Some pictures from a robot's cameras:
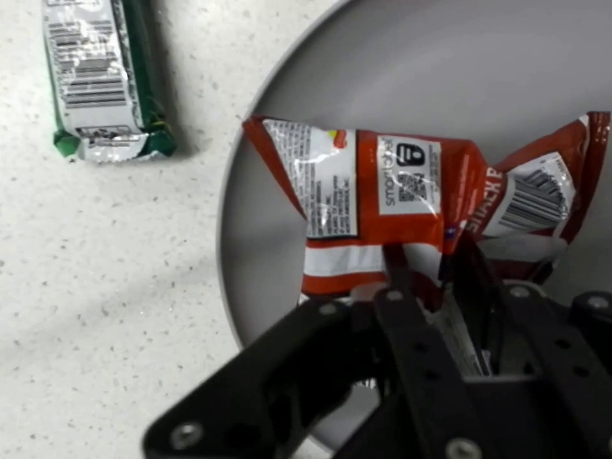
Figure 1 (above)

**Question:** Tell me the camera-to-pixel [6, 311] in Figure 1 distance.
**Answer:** 24.5 cm.

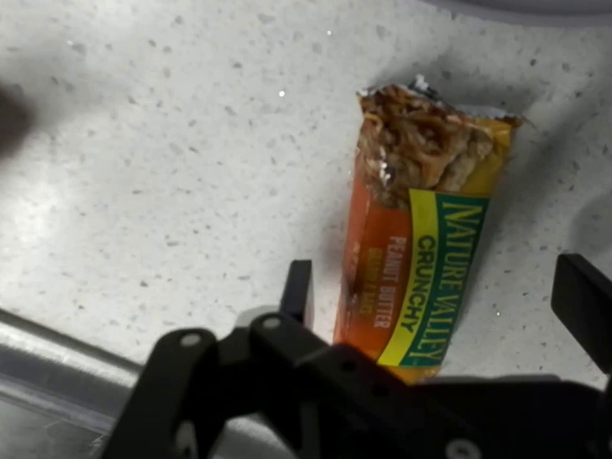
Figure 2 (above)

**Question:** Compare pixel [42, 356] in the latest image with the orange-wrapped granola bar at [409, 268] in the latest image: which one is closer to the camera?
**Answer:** The orange-wrapped granola bar at [409, 268] in the latest image.

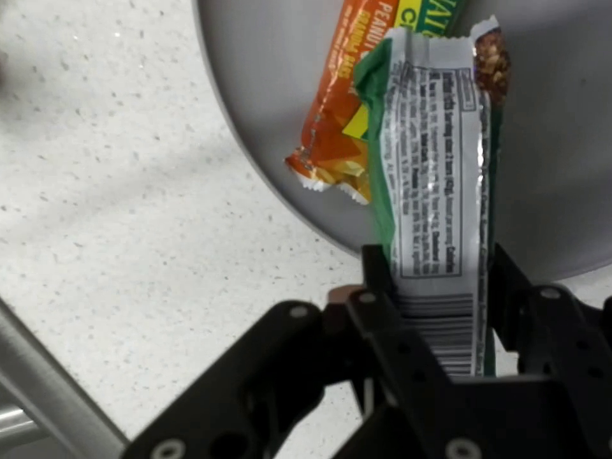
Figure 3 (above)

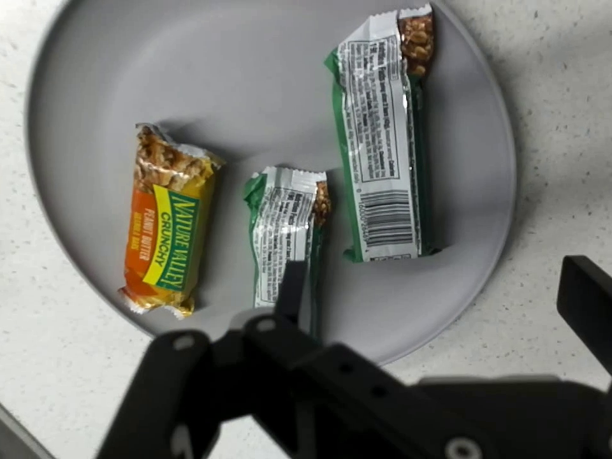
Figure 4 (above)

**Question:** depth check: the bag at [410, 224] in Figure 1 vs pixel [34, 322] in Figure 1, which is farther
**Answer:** Pixel [34, 322] in Figure 1.

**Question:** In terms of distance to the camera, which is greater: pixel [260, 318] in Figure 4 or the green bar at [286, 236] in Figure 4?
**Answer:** The green bar at [286, 236] in Figure 4.

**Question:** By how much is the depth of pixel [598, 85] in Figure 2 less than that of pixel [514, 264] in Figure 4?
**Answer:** 13.1 cm.

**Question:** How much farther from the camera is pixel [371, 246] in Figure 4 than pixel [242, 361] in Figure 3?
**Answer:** 15.1 cm.

